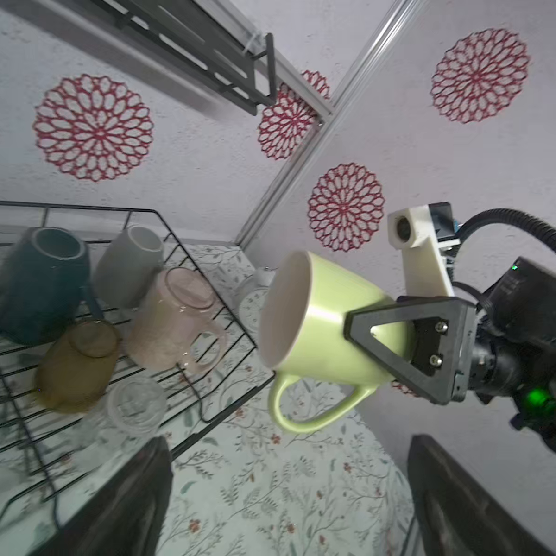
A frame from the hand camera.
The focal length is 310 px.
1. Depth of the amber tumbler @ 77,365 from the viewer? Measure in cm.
30.6 centimeters.
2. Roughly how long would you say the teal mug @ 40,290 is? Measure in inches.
5.1 inches.
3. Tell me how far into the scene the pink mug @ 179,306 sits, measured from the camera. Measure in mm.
369 millimeters.
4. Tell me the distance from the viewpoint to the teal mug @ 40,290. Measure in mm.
314 millimeters.
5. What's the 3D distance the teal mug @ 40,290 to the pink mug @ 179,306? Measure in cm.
13.2 centimeters.
